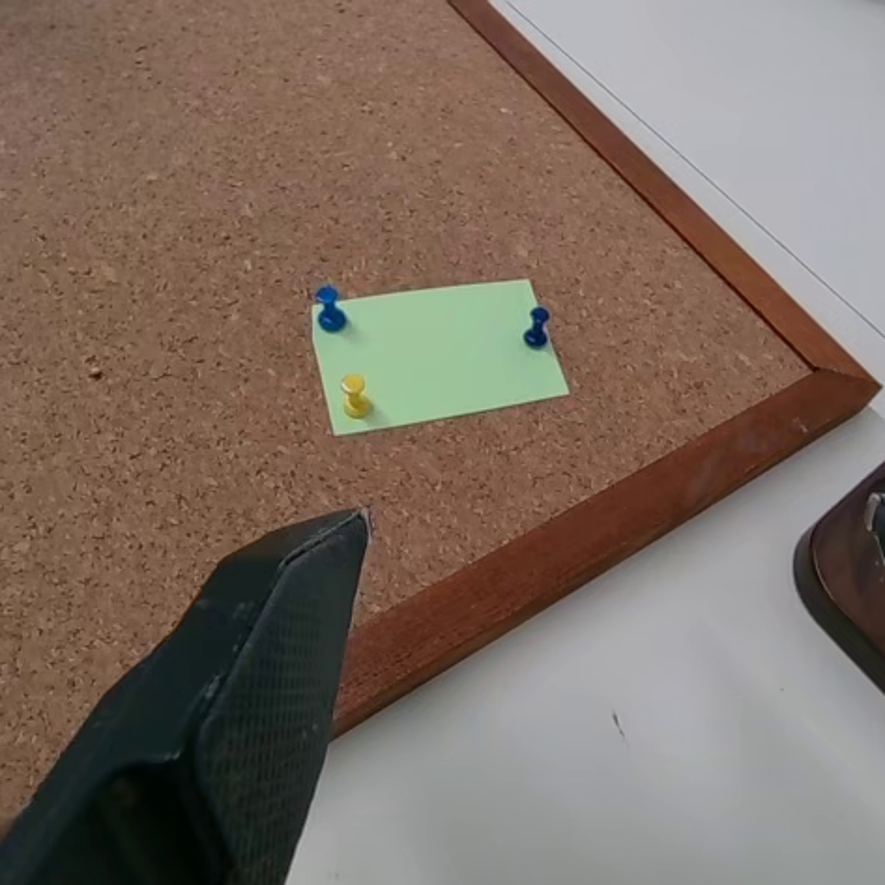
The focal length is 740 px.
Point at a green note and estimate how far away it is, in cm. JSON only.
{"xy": [438, 354], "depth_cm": 23.5}
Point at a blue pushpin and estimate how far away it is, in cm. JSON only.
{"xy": [330, 317], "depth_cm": 23.0}
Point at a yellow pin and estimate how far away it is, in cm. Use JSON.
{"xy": [350, 384], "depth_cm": 20.8}
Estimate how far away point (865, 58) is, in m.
0.41
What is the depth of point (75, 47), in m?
0.28
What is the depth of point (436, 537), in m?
0.20
